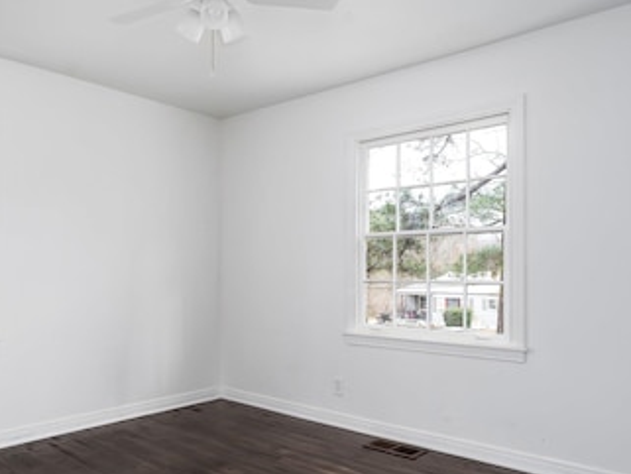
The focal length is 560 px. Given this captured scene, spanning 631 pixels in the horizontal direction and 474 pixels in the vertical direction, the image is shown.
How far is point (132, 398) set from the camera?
462cm

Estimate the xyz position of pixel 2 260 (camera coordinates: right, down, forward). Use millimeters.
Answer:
(-2272, 168, 3782)

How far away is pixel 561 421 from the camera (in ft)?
12.0

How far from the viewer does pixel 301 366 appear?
16.1 ft

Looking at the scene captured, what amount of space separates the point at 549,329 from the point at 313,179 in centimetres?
217

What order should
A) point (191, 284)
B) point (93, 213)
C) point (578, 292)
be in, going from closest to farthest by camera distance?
point (578, 292) < point (93, 213) < point (191, 284)

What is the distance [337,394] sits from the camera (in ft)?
15.3

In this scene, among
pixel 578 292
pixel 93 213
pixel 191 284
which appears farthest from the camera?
pixel 191 284

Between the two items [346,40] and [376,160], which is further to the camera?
[376,160]

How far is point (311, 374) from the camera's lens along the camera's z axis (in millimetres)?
4824

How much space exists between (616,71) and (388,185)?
161 centimetres

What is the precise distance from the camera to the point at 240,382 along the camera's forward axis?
5.32 metres

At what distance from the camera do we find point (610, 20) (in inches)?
145

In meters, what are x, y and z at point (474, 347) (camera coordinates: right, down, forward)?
(1.05, 0.76, 3.99)

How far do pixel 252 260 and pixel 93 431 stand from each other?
210cm

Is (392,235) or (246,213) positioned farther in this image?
(246,213)

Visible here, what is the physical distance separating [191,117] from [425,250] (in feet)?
8.43

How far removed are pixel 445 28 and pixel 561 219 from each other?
1.39 m

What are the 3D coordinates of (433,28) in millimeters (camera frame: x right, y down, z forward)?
(700, -1289, 3785)

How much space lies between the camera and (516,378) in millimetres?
3853

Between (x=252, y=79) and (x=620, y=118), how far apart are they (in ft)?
8.15

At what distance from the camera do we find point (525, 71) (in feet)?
13.0

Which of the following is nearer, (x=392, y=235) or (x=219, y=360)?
(x=392, y=235)
